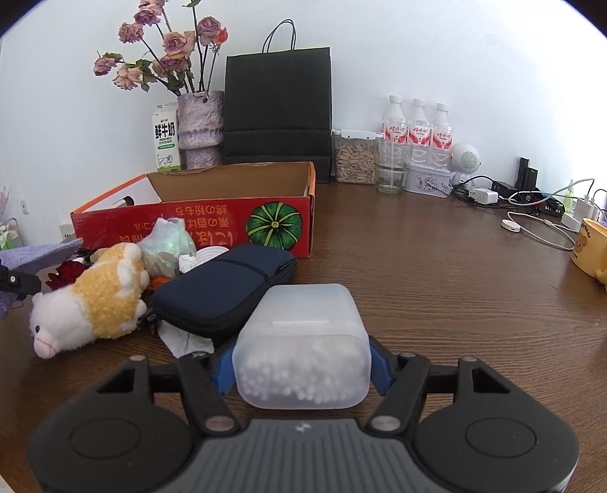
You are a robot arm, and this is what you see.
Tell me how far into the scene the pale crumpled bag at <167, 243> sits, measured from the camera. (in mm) 242mm
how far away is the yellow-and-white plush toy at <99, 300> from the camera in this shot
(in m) 0.167m
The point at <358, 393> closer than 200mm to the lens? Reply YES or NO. YES
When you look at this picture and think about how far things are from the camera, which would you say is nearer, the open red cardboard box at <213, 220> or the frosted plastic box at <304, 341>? the frosted plastic box
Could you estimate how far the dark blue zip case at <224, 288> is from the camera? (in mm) 195mm
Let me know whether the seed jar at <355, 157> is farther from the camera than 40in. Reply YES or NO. NO
